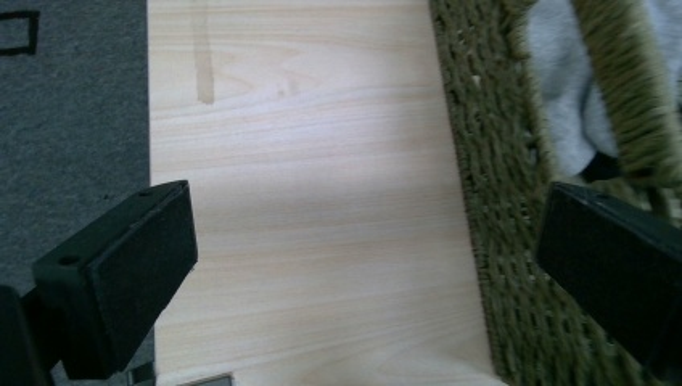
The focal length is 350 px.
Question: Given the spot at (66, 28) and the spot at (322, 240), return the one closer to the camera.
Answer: The spot at (322, 240) is closest.

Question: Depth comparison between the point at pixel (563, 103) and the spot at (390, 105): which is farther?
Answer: It would be the spot at (390, 105).

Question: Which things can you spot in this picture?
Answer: There is a pale wooden surface, a woven basket with grey fabric in it, a dark grey carpet-like floor and black gripper fingers.

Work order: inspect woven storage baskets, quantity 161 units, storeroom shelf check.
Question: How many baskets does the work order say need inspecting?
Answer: 161 units

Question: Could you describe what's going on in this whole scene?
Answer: A gripper with two black fingers is held over a pale wood-grain surface that is mostly bare. A woven basket holding some grey fabric stands on the right, and a dark grey floor shows on the left.

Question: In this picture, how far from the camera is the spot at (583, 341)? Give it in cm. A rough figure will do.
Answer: Roughly 13 centimeters.

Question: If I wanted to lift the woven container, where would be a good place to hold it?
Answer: By its woven handle

